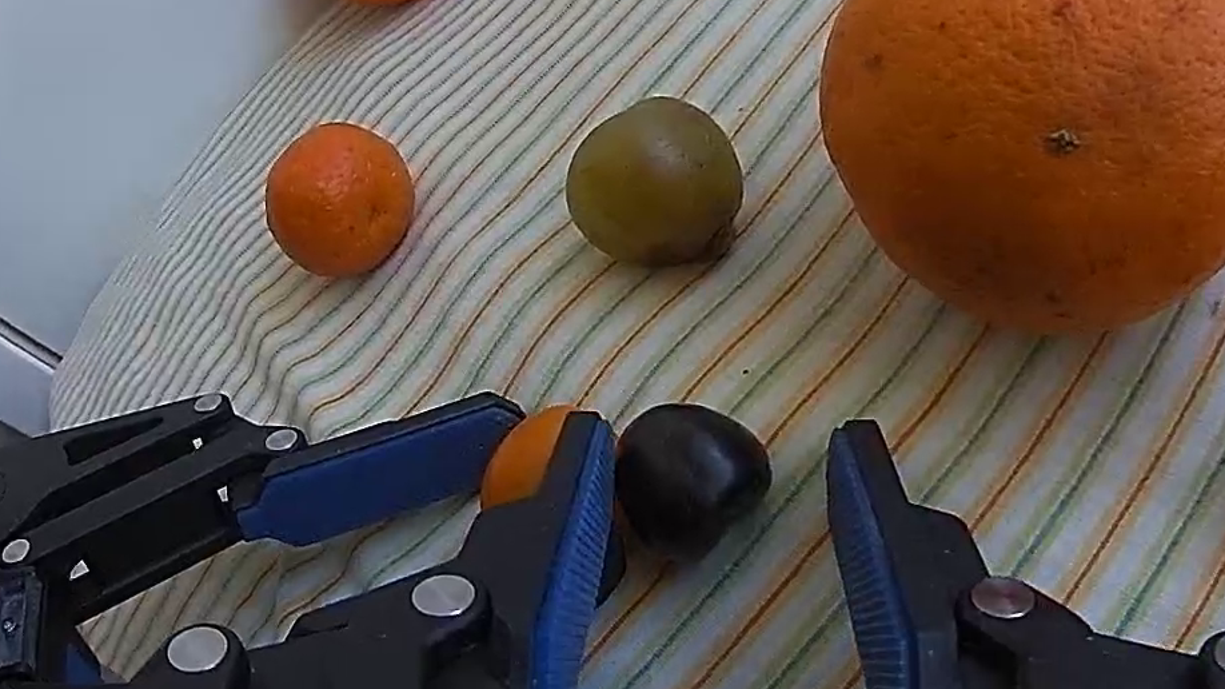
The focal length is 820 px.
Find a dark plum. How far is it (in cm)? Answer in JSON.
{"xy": [694, 480], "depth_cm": 11.6}
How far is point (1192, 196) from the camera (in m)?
0.086
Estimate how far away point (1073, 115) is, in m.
0.088
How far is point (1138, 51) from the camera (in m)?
0.086
